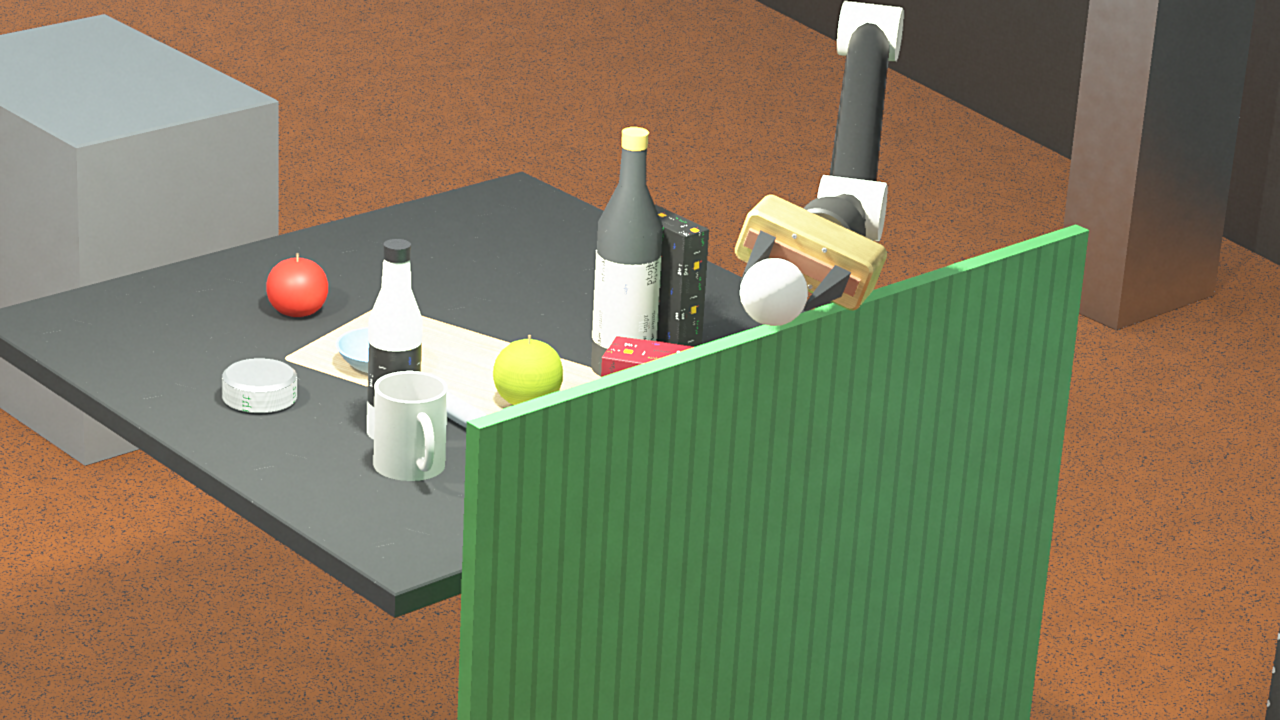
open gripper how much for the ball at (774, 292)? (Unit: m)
In reality, the ball at (774, 292) is 0.07 m wide.
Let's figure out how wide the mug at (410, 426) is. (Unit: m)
The width of the mug at (410, 426) is 0.08 m.
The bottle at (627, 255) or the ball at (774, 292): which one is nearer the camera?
Weighing the bottle at (627, 255) against the ball at (774, 292) for camera distance, the nearer is the ball.
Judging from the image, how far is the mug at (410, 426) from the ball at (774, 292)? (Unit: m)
Straight-line distance, the mug at (410, 426) to the ball at (774, 292): 0.52 m.
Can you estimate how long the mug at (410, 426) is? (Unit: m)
Measured along its longest side, the mug at (410, 426) is about 0.12 m.
